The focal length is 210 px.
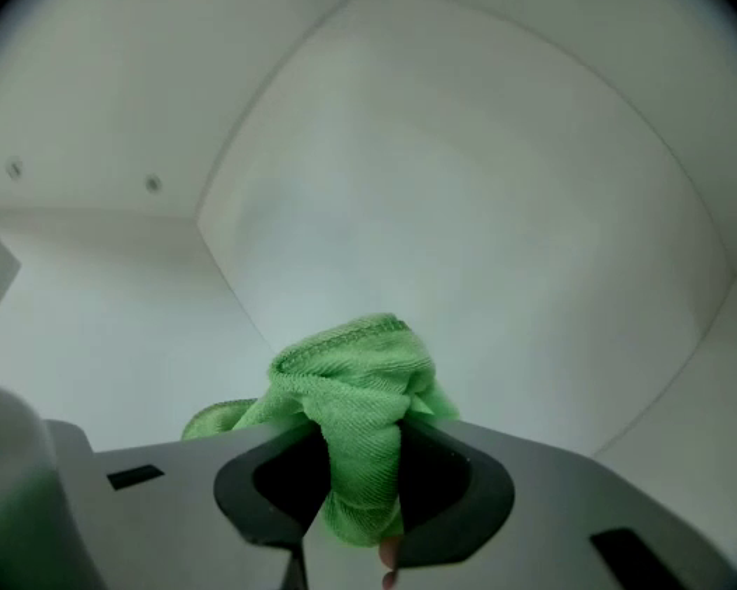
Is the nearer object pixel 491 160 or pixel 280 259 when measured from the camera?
pixel 491 160

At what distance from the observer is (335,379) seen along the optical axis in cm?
8.6

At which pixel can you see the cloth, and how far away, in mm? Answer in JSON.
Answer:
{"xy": [350, 388], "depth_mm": 82}

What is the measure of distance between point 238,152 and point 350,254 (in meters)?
0.167

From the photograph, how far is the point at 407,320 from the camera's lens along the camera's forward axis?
125 millimetres

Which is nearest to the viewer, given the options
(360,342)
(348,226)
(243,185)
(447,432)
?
(447,432)

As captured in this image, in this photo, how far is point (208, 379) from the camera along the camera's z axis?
0.123m

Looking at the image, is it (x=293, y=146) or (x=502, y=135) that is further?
(x=293, y=146)

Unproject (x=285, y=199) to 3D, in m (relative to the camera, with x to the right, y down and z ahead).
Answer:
(-0.065, -0.076, 0.155)

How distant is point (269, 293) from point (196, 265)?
0.092 m

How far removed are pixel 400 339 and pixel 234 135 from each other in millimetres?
242

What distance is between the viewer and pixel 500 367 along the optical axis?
104 mm

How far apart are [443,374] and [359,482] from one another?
0.075 metres

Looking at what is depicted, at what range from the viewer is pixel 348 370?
0.286ft

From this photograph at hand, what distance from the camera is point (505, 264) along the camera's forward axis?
102mm

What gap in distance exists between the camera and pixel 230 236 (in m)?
0.181

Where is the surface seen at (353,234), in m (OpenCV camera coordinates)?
(-0.010, -0.039, 0.135)

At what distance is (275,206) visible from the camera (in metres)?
0.159

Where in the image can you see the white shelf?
(116, 331)
